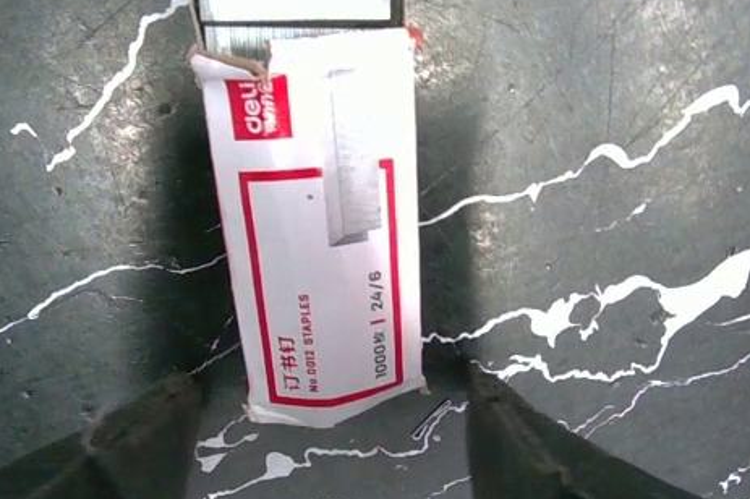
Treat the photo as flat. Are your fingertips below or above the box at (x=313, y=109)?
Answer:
below
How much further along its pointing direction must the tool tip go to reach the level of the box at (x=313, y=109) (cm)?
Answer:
1.0 cm
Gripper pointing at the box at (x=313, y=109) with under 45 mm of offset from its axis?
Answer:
no
